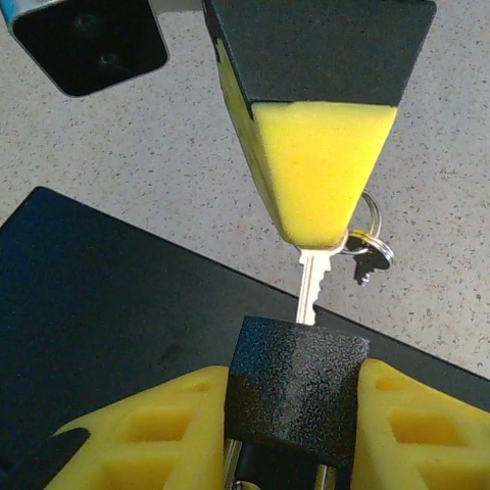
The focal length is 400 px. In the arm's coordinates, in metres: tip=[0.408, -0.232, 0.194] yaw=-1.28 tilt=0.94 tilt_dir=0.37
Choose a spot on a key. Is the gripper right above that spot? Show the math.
Key: pixel (378, 259)
Spot straight below the gripper: (289, 390)
Error right in the image ≈ 0.025 m
Error up in the image ≈ 0.037 m
Image right, in the arm's axes = (cos(yaw), sin(yaw)) = (cos(-1.28), sin(-1.28)) = (0.287, -0.958)
Image up, in the arm's axes = (-sin(yaw), cos(yaw)) = (0.958, 0.287)
Move = error right × image right + error up × image up = 0.025 × (0.287, -0.958) + 0.037 × (0.958, 0.287) = (0.043, -0.013) m
Target = tip + move = (0.408, -0.232) + (0.043, -0.013) = (0.451, -0.245) m
Distance to move = √(0.043² + (-0.013)²) = 0.045 m
Lined up (within 0.02 m)? 0.045 ≥ 0.02, so no
